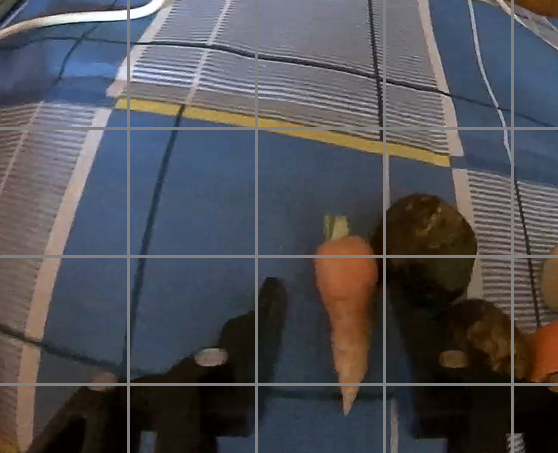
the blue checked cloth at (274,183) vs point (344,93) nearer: the blue checked cloth at (274,183)
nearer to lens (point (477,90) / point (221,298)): point (221,298)
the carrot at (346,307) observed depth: 11.3 cm
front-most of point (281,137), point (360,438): point (360,438)
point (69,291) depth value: 11.9 cm
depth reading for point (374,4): 20.8 cm
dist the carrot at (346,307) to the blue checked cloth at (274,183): 6.0 cm
